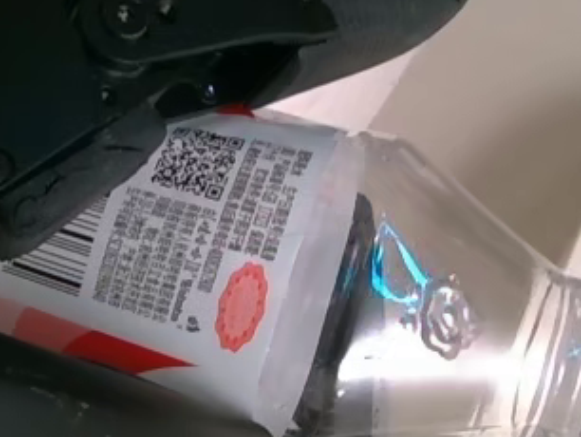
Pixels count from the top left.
How far is the point at (x=14, y=103) from me, looking through this camera?
[1] 40 millimeters [2] 150 millimeters [3] 77 millimeters
Answer: 3
Camera-to-point at (x=27, y=18) range?
[1] 37 millimeters [2] 17 millimeters [3] 80 millimeters
Answer: 3
the depth at the point at (x=109, y=33)?
[1] 40 millimeters [2] 82 millimeters
Answer: 2
Estimate the camera's range to the point at (x=18, y=80).
[1] 160 millimeters [2] 330 millimeters [3] 78 millimeters
Answer: 3
